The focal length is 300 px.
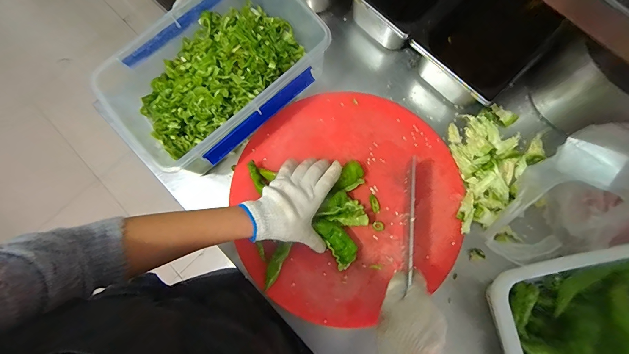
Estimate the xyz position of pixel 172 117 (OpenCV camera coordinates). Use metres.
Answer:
(-0.255, -0.106, 0.545)

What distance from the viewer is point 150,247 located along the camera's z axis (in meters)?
0.359

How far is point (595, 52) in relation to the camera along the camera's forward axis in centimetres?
44.1

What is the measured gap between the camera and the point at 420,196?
1.747 feet

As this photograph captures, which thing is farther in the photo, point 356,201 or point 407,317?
point 356,201

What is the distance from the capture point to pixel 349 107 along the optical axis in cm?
56.9

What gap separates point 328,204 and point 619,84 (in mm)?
466

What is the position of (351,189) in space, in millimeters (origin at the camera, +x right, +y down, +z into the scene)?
(66, 21, 531)

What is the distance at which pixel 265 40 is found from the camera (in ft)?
1.820

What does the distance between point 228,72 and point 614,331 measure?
2.320ft

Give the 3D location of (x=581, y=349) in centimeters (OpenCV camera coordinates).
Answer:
(37.7, 24.3, 42.9)

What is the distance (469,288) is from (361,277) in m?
0.184

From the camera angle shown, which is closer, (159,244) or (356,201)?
(159,244)

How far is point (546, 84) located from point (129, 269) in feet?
2.309

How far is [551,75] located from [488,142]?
15.0cm

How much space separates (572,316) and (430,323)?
0.845 ft

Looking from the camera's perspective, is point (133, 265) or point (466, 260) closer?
point (133, 265)

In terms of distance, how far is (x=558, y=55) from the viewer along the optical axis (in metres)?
0.504

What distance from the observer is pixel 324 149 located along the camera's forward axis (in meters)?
0.561

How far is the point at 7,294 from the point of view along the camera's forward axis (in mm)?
237

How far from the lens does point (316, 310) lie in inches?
19.71
